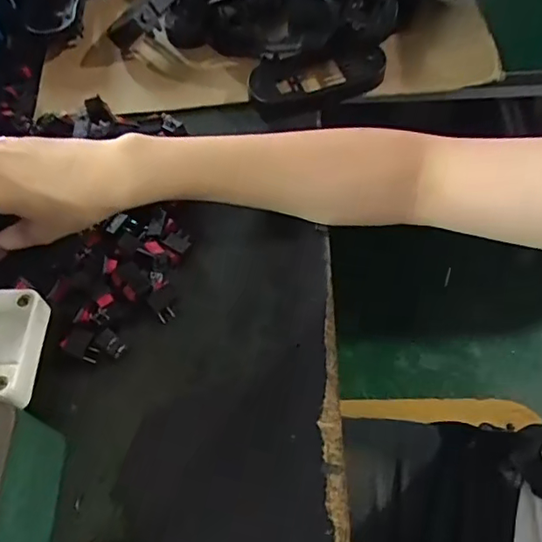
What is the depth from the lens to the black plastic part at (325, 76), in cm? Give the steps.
Edges: (248, 87), (385, 72)
Physical span across the view ~ 11.3 cm
Span in the image = sqrt((385 - 248)**2 + (87 - 72)**2) = 138 px
Focal length ~ 550 px
Depth = focal length * physical span / span in the image = 550 * 11.3 / 138 = 45.0 cm
